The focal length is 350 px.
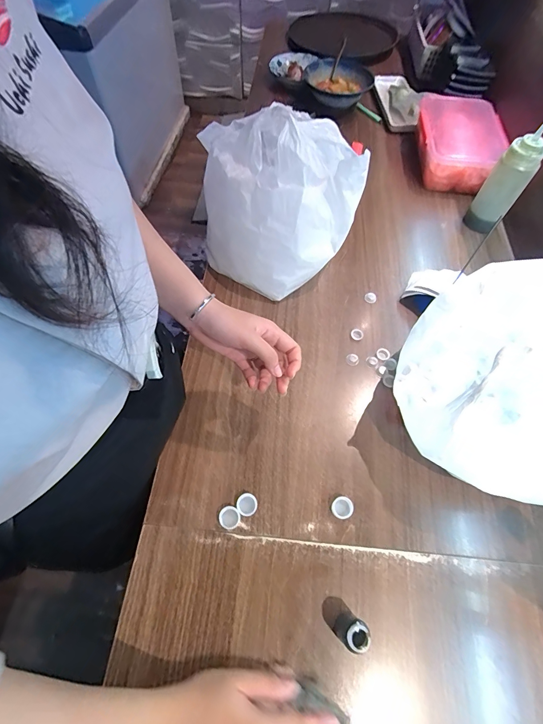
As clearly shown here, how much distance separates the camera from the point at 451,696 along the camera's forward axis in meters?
0.370

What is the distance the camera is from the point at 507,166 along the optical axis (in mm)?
637

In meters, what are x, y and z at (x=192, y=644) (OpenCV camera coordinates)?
(-0.086, 0.308, 0.380)

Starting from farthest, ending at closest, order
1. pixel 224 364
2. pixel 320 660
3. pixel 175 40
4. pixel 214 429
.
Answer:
pixel 175 40
pixel 224 364
pixel 214 429
pixel 320 660

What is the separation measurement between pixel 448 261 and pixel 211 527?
0.627 metres

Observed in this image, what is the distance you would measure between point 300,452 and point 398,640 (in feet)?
0.763

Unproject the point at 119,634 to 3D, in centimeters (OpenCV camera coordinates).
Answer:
(-16.5, 29.6, 37.8)

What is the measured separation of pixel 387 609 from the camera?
0.403 m

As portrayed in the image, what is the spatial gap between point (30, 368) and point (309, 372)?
0.416 meters

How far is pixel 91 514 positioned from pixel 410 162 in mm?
928

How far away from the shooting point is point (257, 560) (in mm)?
419

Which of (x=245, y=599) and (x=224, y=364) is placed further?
(x=224, y=364)

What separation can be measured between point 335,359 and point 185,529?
32.3 cm

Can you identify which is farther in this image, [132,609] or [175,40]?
[175,40]

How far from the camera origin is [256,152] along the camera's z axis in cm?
55.2

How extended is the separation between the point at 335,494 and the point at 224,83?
8.333ft

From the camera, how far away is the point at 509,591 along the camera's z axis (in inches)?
16.41

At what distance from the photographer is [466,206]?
0.757m

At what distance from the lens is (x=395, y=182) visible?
2.544ft

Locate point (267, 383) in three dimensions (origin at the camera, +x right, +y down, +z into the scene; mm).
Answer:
(-5, 27, 430)

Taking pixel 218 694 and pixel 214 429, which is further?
pixel 214 429

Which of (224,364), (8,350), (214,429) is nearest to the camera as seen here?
(8,350)

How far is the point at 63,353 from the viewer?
192 mm
